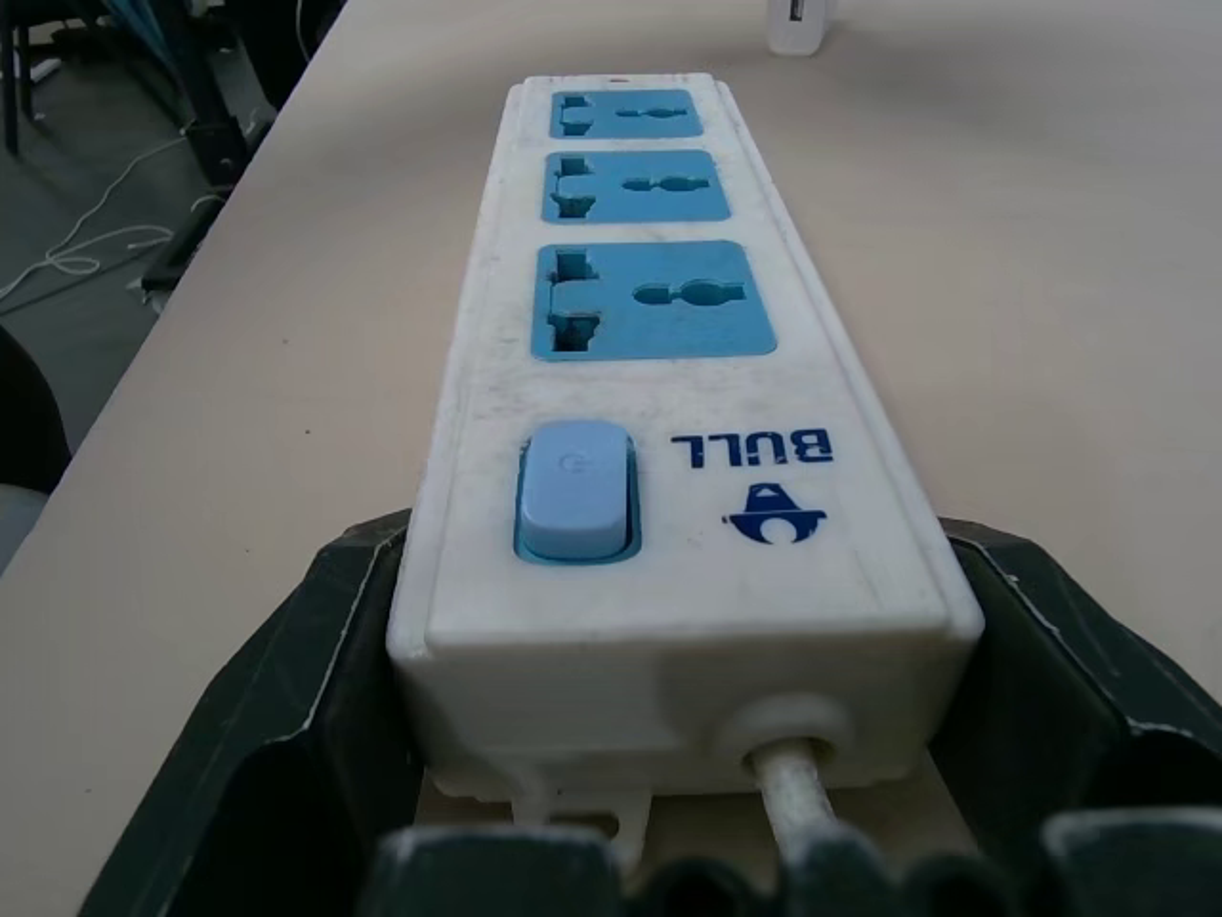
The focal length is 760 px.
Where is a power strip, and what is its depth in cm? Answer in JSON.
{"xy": [680, 562], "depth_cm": 7.2}
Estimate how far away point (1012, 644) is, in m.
0.07
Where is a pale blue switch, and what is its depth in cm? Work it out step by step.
Position in the image: (575, 514)
Edges: (519, 492), (628, 489)
Apparent size = sqrt((628 - 519)^2 + (492 - 489)^2) = 109 px
True size ≈ 1.1 cm
Distance = focal length * true size / apparent size = 760 * 1.1 / 109 = 7.7 cm
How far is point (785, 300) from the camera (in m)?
0.11
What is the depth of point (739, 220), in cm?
12.8
